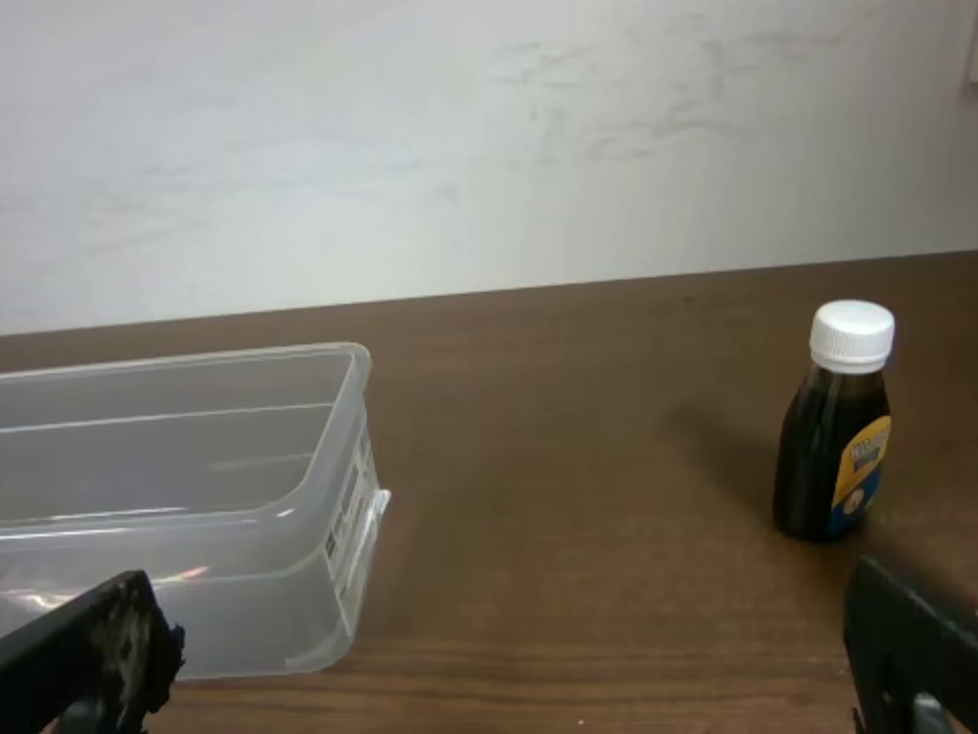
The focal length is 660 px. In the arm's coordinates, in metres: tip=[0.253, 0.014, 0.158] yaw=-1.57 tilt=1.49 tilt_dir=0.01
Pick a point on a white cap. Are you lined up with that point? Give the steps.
White cap: pixel (854, 323)
Where the gripper would land if it went straight down: below the image
Gap right in the image ≈ 0.149 m
Gap up in the image ≈ 0.177 m
Image right, in the arm's axes = (cos(yaw), sin(yaw)) = (cos(-1.57), sin(-1.57)) = (0.001, -1.000)
Image up, in the arm's axes = (-sin(yaw), cos(yaw)) = (1.000, 0.001)
Move = gap right × image right + gap up × image up = 0.149 × (0.001, -1.000) + 0.177 × (1.000, 0.001) = (0.177, -0.149) m
New position = tip + move = (0.253, 0.014) + (0.177, -0.149) = (0.430, -0.135) m
Length of the move = √(0.177² + (-0.149)²) = 0.231 m
Lined up (within 0.02 m)? 0.231 ≥ 0.02, so no
